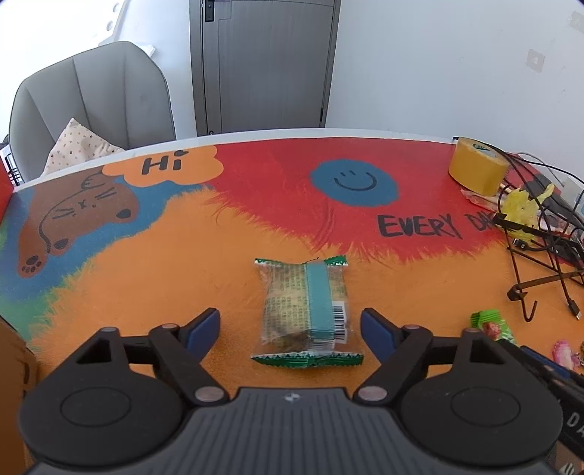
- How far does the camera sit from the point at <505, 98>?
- Depth: 52.0 cm.
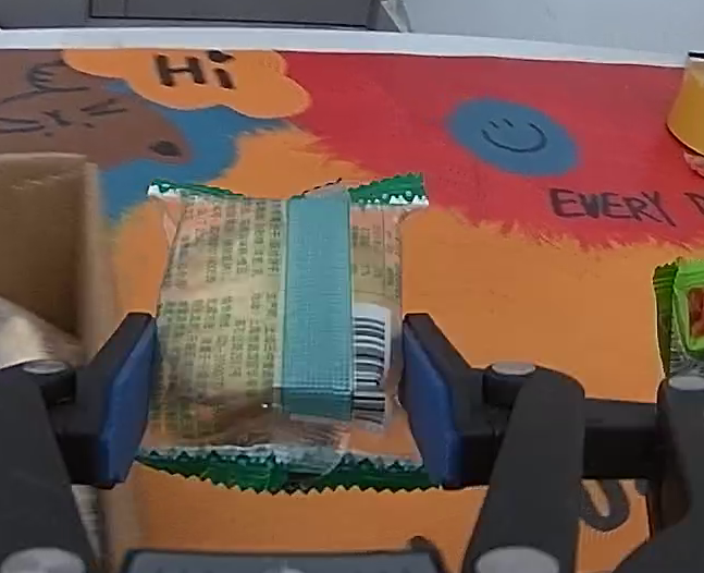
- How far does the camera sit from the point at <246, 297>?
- Depth: 14.1 cm.
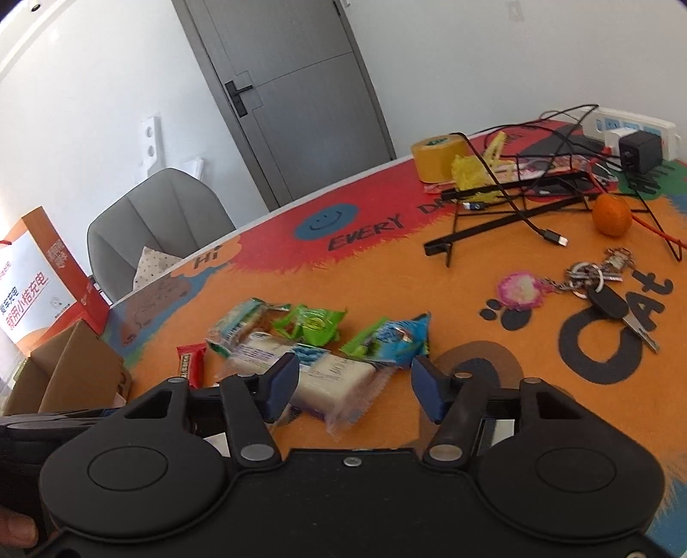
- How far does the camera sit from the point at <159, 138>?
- Depth: 149.6 cm.
